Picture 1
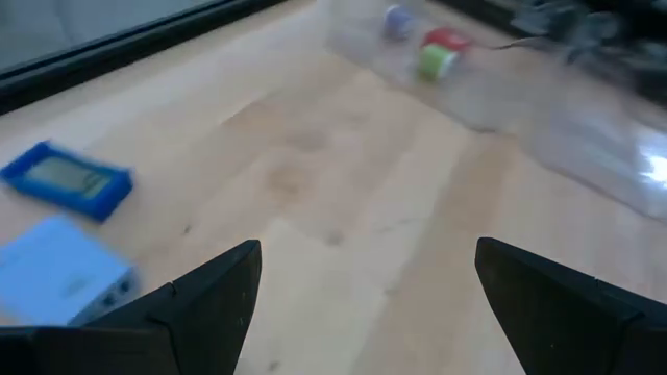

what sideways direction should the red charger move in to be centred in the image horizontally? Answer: Left.
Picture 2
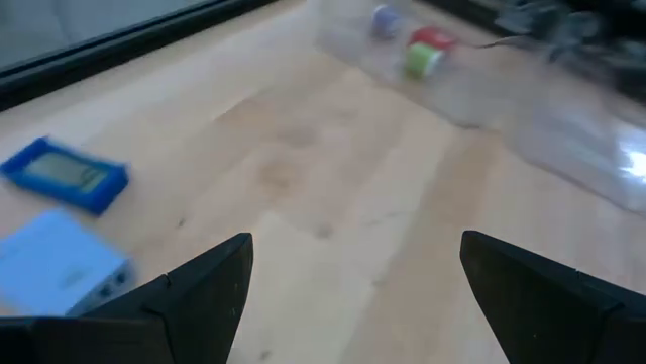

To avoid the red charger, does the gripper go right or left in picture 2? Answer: Left.
